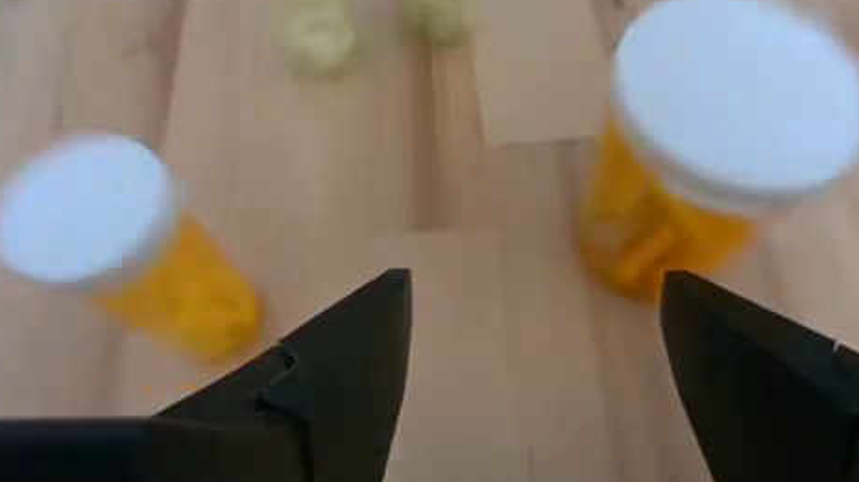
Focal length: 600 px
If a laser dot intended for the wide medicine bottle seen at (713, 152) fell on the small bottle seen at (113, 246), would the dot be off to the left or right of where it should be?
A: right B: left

B

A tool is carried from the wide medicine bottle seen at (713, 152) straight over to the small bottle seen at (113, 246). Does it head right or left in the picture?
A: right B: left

B

